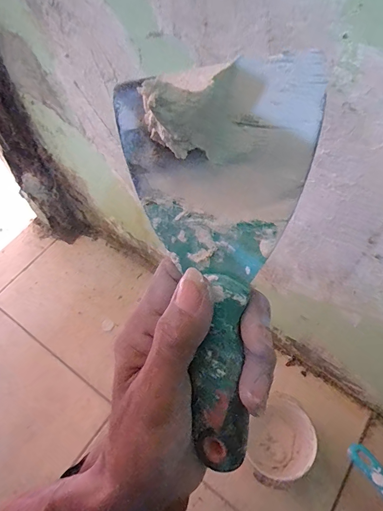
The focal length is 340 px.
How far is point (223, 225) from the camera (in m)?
0.140
